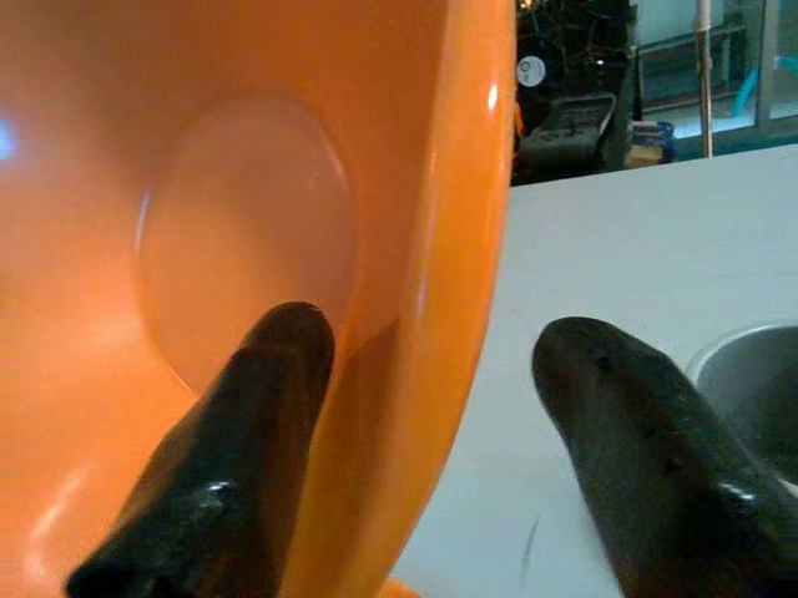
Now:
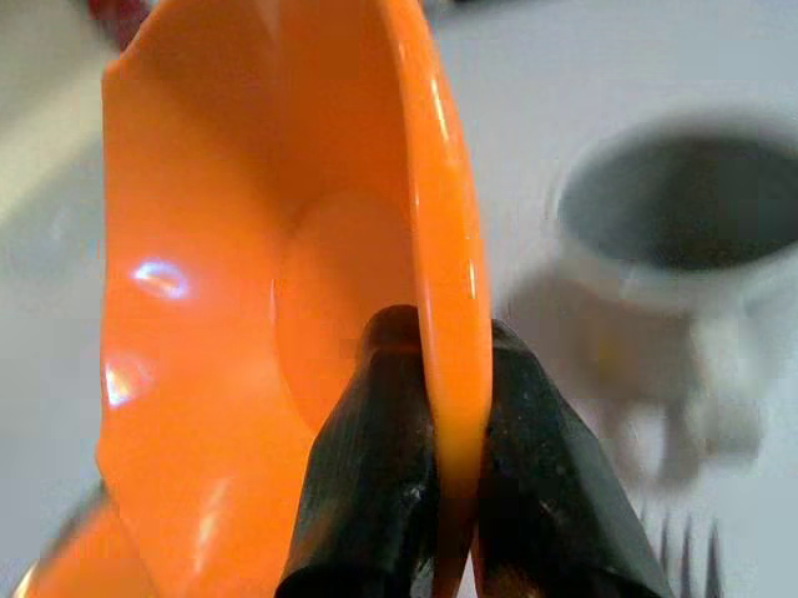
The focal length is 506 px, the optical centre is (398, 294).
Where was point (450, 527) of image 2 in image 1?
on the gripper
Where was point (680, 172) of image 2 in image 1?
[775, 358]
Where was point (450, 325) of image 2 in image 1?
moved
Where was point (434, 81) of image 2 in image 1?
moved
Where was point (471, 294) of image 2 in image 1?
moved
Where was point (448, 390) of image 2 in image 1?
moved
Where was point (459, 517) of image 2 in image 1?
on the gripper
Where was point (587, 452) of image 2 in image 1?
on the gripper
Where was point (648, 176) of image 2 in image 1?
[746, 359]
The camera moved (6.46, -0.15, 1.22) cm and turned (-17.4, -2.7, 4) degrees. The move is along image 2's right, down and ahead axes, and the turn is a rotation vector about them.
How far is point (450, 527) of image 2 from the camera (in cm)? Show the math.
Match in image 1: it moves with the camera, so can't triangulate
Depth ≈ 6.3 cm
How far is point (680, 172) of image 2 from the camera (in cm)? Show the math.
Match in image 1: (775, 358)
Lens distortion: small
Corrected for the turn = (775, 358) rotated by (17.4, 2.7, -4) degrees = (818, 174)
Shift in x = 818 - 680 = 138 px
Pixels from centre = 818 - 398 = 420 px
Depth = (focal length × move right - pixels from centre × move ahead) / shift = (506 × 6.46 - 420 × 1.22) / 138 = (3268.76 - 512.4) / 138 = 2756.36 / 138 = 20.0 cm
